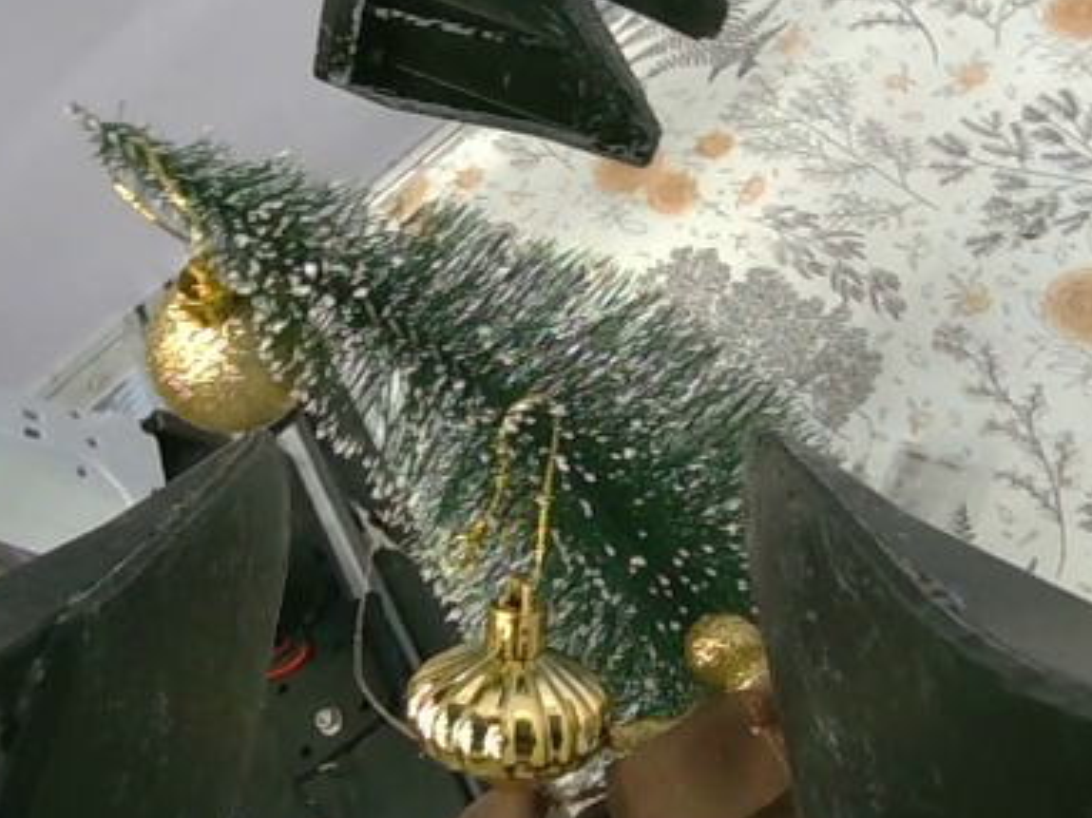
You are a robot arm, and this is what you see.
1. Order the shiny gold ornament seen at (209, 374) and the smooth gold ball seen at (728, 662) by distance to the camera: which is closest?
the smooth gold ball
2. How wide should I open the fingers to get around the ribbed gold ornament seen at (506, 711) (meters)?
0.029 meters
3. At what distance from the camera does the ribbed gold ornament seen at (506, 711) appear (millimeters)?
204 millimeters
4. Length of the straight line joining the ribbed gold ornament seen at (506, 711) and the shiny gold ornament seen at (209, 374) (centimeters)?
9.5 centimeters
